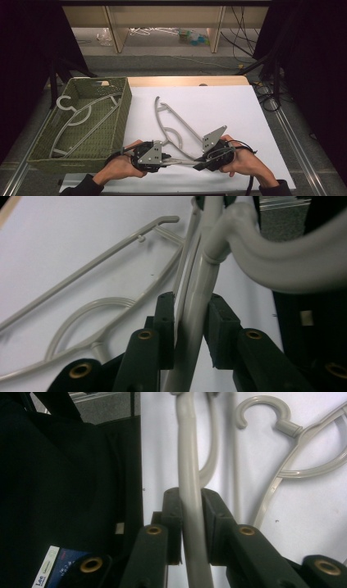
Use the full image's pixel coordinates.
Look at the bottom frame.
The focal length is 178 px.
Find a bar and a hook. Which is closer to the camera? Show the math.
Bar: at (188, 474), depth ≈ 9.8 cm
Hook: at (262, 401), depth ≈ 22.9 cm
Depths: 9.8 < 22.9
Closer: bar
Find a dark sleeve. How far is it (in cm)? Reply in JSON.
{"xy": [61, 493], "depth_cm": 24.4}
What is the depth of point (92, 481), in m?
0.276
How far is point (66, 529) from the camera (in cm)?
23.3
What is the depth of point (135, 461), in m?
0.312
